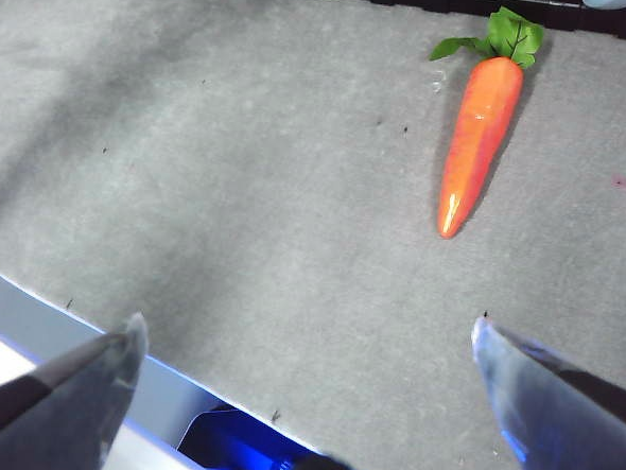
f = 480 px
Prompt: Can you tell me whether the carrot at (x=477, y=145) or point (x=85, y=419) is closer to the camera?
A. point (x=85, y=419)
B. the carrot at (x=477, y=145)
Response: A.

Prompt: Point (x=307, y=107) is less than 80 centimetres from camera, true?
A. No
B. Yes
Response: B.

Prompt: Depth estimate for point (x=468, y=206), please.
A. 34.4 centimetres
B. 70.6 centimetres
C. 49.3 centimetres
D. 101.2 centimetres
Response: A.

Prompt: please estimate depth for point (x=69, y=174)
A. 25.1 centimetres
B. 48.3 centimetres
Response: B.

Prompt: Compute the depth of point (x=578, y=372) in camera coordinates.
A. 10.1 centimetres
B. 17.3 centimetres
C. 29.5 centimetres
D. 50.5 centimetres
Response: A.

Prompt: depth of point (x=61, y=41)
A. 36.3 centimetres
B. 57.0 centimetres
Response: B.

